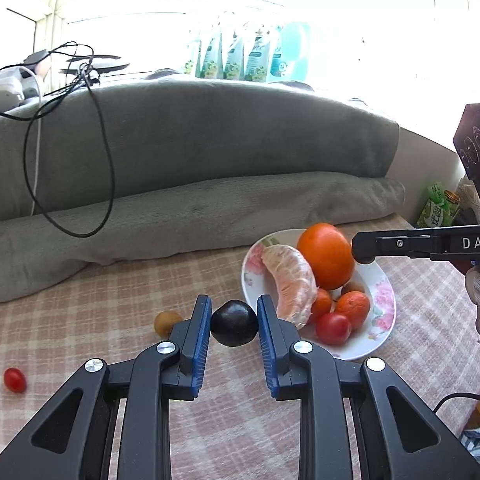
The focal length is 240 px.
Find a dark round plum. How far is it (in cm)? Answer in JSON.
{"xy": [233, 323], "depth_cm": 11.1}
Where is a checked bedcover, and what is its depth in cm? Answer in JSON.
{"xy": [102, 313], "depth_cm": 21.3}
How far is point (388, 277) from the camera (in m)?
0.298
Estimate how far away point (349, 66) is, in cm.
102.6
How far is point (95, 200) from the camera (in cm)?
24.9
